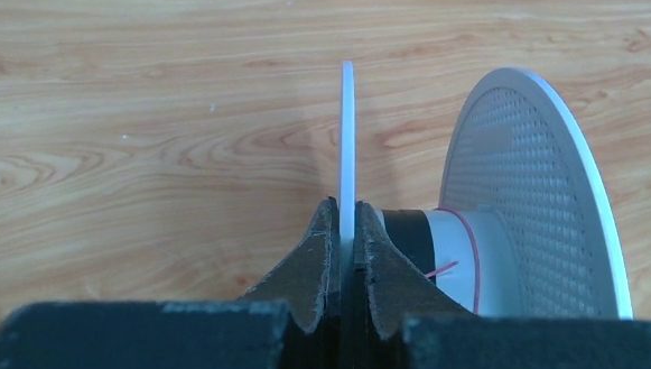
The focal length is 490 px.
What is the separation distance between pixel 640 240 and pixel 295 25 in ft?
1.267

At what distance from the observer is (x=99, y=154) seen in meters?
0.331

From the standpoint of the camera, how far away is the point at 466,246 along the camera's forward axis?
177mm

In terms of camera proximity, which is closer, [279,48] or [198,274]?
[198,274]

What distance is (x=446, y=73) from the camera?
17.66 inches

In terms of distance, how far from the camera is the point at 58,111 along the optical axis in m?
0.332

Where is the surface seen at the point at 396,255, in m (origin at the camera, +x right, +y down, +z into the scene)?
(0.015, 0.015, 0.102)

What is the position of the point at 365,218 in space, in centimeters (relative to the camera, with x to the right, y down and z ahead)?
(1.1, 0.9, 12.7)

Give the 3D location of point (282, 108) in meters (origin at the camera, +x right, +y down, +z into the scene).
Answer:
(-0.033, -0.061, 0.384)

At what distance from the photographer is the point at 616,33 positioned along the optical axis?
553 mm

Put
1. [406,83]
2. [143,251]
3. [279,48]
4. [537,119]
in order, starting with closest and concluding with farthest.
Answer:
[537,119] → [143,251] → [279,48] → [406,83]

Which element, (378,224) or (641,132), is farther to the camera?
(641,132)

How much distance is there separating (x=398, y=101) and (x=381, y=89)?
0.018 metres

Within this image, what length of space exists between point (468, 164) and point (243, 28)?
0.835 feet

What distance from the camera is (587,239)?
0.393ft

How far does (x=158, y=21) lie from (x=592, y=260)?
0.354 m

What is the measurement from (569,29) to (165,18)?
0.433 metres

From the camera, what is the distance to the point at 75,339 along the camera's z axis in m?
0.034

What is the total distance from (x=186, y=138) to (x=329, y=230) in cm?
25.9

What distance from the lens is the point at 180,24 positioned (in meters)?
0.380

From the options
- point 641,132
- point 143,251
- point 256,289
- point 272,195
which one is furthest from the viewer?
point 641,132

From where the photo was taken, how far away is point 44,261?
302 millimetres
